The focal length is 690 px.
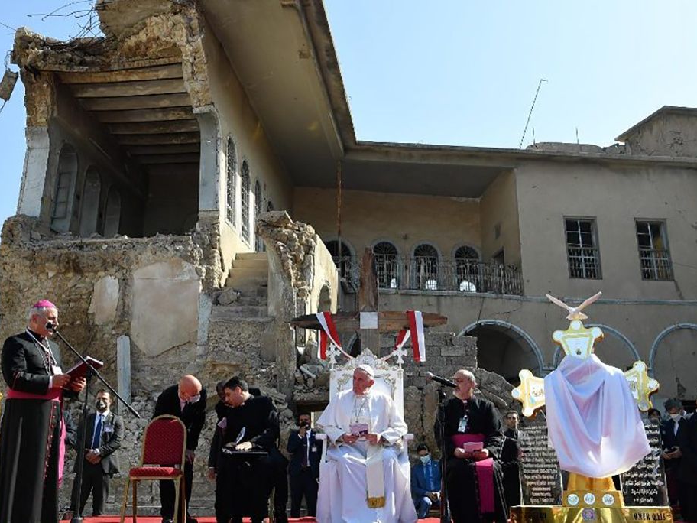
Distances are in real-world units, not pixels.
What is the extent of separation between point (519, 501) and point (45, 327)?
17.1 feet

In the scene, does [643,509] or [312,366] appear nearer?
[643,509]

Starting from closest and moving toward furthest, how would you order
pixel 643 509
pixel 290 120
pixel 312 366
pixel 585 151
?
pixel 643 509
pixel 312 366
pixel 290 120
pixel 585 151

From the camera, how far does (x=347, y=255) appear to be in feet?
69.5

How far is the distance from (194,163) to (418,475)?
1144 cm

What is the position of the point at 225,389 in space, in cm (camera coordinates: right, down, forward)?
(-124, 129, 700)

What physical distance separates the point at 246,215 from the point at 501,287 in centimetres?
709

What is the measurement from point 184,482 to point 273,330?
572cm

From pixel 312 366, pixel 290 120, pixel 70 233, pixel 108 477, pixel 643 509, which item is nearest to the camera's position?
pixel 643 509

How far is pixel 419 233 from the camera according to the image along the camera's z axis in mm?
21672

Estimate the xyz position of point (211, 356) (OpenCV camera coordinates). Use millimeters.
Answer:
(-2404, 1669, 12225)

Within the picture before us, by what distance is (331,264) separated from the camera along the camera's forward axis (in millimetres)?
15818

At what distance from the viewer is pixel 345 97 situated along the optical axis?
16.8 m

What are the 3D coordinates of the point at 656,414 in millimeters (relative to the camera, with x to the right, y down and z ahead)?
(4816, 2387, 10748)

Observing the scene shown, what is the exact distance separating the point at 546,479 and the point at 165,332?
26.6 feet

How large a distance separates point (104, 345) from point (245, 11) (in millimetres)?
7127

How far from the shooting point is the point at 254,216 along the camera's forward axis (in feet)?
56.4

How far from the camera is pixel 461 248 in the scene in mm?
21703

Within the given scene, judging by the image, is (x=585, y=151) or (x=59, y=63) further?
(x=585, y=151)

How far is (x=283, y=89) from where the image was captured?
16.5 m

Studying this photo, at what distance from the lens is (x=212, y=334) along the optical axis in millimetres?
12444

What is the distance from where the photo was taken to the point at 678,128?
2080 centimetres

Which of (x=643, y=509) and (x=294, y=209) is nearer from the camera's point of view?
(x=643, y=509)
